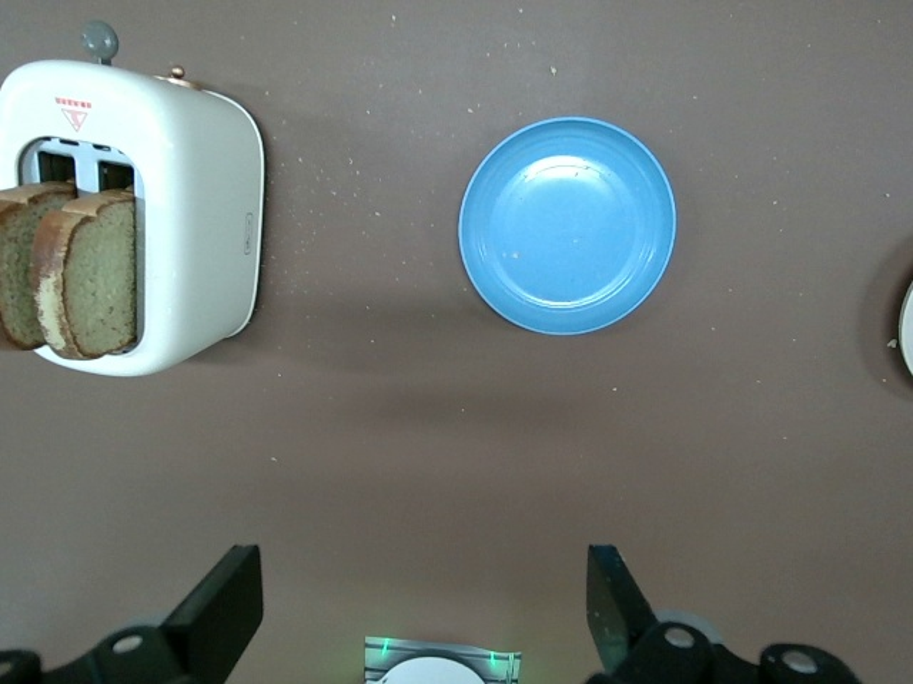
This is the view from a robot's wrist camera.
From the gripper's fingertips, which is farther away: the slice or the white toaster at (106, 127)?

white toaster

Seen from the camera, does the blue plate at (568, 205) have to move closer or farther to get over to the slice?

closer

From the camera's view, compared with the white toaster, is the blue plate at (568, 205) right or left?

right

